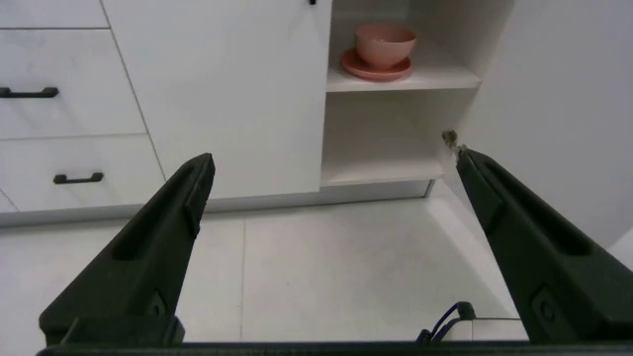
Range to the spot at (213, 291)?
74cm
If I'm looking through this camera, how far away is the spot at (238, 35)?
58cm
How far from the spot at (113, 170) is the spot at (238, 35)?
43cm
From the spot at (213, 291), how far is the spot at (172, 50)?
51cm
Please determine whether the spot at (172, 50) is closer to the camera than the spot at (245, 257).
Yes
